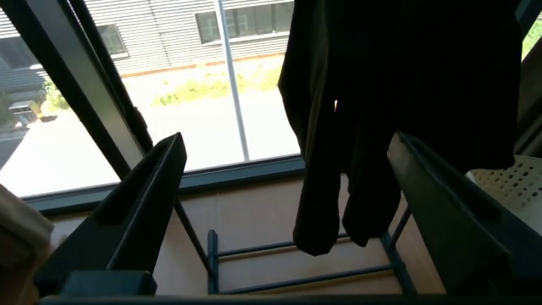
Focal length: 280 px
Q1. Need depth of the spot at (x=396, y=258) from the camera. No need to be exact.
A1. 1.14 m

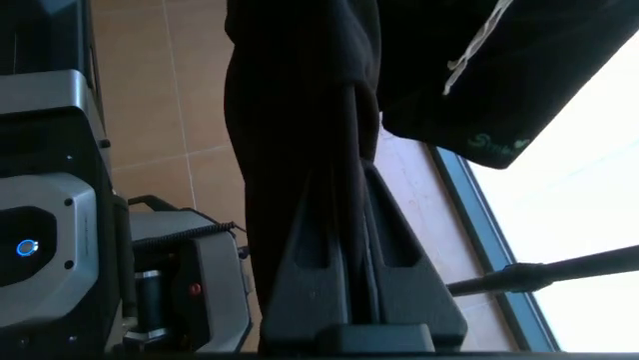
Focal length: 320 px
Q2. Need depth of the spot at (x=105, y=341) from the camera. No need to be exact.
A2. 0.28 m

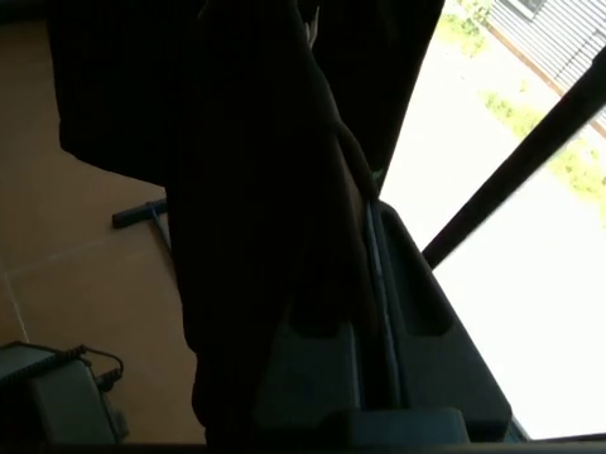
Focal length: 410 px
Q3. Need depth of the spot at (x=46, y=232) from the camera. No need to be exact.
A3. 1.28 m

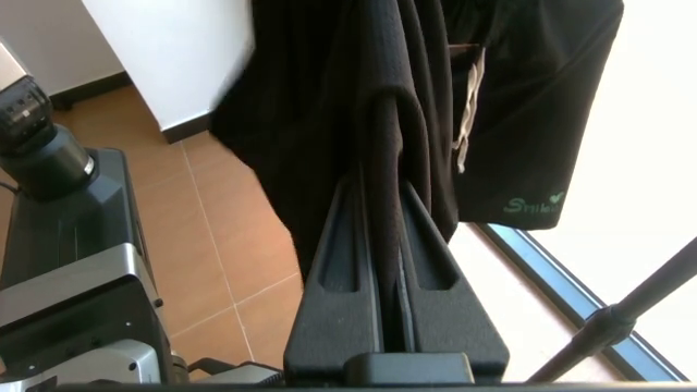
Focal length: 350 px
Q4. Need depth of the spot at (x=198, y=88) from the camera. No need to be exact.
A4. 1.93 m

